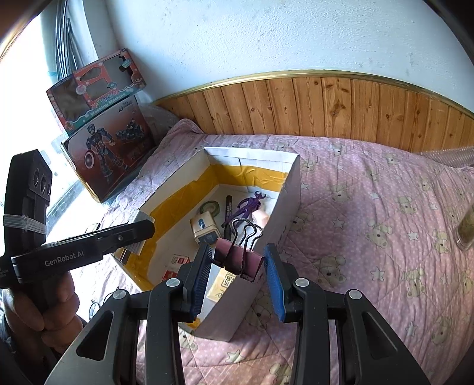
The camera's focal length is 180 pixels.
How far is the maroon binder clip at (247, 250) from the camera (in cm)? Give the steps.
Physical span: about 2.9 cm
Edges: (222, 238), (262, 257)
Span in the image = sqrt((262 - 222)^2 + (257 - 238)^2) = 44 px
Distance from the camera = focal length * physical span / span in the image = 180 * 2.9 / 44 = 11.9 cm
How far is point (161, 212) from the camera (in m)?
0.34
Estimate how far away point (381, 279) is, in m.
0.20
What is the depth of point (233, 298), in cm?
17.7
